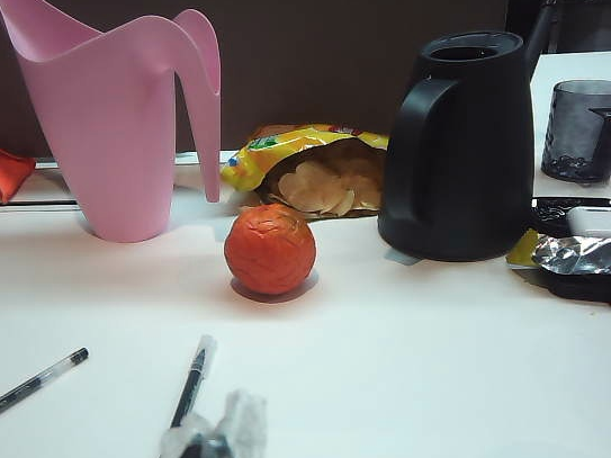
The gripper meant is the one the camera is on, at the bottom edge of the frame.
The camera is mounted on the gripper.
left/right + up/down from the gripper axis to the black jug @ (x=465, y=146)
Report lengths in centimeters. right by 16.8 / down by 6.5
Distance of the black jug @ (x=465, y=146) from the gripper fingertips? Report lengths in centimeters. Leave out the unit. 37.7
